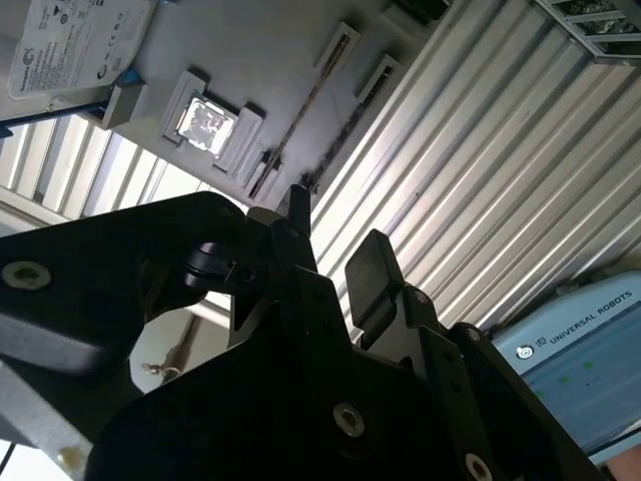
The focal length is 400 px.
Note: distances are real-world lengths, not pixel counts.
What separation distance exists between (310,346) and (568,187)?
1.134ft

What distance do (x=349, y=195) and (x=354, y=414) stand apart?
28.5 cm

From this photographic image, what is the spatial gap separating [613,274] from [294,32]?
34.4 centimetres

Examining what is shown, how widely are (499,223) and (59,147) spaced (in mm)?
380

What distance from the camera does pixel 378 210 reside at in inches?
13.66

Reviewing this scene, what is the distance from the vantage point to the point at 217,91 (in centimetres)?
29.3

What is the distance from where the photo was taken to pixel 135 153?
323 millimetres

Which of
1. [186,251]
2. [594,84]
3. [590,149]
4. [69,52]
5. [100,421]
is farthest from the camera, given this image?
[590,149]

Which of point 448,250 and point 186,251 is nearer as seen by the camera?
point 186,251

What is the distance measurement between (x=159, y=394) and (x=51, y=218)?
0.362 metres

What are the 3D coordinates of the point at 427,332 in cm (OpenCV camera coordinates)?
(2.6, 2.3, 9.7)

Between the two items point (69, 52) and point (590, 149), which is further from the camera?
point (590, 149)

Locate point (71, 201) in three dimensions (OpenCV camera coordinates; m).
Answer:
(-0.216, -0.033, 0.342)

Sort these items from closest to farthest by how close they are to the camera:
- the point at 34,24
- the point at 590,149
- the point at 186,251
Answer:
the point at 186,251
the point at 34,24
the point at 590,149

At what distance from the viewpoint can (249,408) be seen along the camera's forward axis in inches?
2.62

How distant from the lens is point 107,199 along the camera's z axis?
34.2 centimetres

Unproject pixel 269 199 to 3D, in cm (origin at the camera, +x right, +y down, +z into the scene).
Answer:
(-4.2, -3.3, 33.1)

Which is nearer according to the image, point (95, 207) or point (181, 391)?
point (181, 391)

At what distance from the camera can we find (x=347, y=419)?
0.063m

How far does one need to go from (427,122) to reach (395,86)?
4.0cm

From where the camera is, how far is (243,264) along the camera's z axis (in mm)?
101

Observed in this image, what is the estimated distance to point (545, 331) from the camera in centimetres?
36.6

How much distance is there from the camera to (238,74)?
28.8 centimetres
